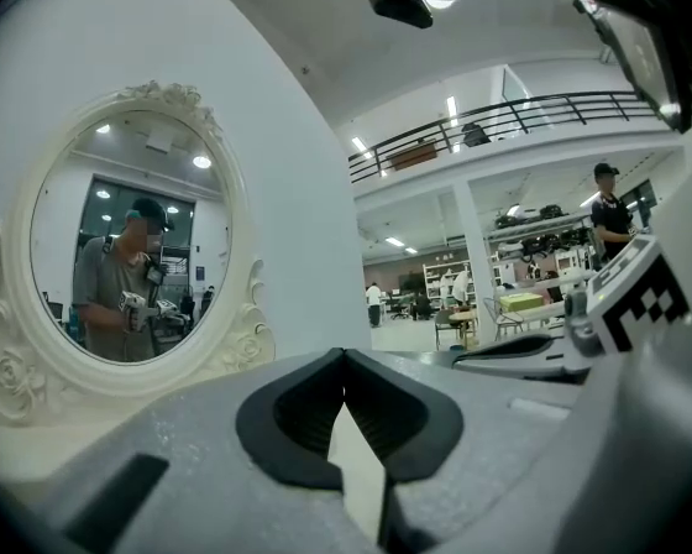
[request] From where the camera stands, is the point at (393, 276) or the point at (251, 360) closer? Answer in a sentence.
[reply] That's the point at (251, 360).
[request] please estimate depth for the point at (436, 202)
A rough figure will do. Tell me briefly.
[reply] Depth: 322 centimetres.
[request] Range to the point at (328, 187)? A rough figure will do. Tell me briefly.
[reply] Around 91 centimetres.
[request] Could you estimate how far the point at (361, 139) is from the camera? A rough figure will do. Tell me briefly.
[reply] Looks like 409 centimetres.
[request] Which of the point at (224, 366) and the point at (407, 110) is at the greater distance from the camera? Answer in a sentence.
[reply] The point at (407, 110) lies farther out.
